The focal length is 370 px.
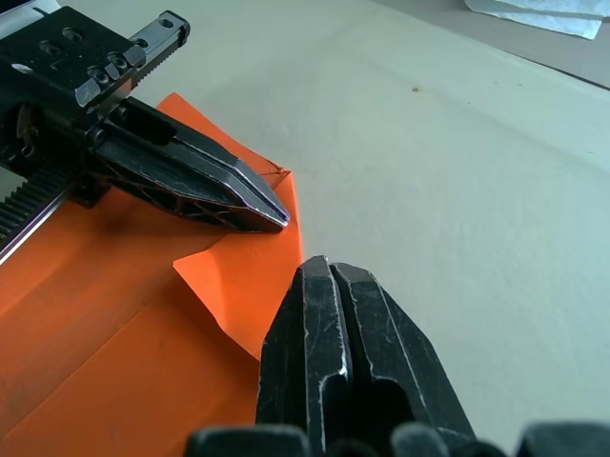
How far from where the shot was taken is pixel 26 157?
0.131 m

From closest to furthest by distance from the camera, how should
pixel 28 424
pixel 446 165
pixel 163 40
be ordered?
pixel 28 424 → pixel 163 40 → pixel 446 165

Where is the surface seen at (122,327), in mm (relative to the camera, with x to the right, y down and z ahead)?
(-66, 37, 133)

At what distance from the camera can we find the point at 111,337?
0.131 metres

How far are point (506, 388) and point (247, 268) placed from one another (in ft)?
0.320

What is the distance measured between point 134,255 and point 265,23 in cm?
16.8

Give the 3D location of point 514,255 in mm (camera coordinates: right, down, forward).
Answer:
(81, 11, 143)

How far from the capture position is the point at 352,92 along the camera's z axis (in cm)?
19.5

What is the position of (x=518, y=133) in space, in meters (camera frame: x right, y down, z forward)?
(0.103, -0.045, 0.177)

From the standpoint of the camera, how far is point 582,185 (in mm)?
159

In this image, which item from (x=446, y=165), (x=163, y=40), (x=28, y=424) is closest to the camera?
(x=28, y=424)

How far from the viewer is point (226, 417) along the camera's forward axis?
114mm

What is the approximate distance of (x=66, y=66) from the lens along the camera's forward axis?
0.374 ft

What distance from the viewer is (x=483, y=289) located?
0.136 m

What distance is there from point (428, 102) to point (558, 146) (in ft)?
0.209

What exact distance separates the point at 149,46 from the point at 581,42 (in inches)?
9.19

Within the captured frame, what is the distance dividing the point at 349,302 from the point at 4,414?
0.126m

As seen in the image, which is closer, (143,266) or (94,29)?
(94,29)

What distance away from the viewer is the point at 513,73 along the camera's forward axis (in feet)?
0.657

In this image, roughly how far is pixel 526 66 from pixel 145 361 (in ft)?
0.775

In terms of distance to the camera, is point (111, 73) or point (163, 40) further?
point (163, 40)

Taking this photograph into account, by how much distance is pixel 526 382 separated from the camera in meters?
0.119

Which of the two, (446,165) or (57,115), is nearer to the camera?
(57,115)
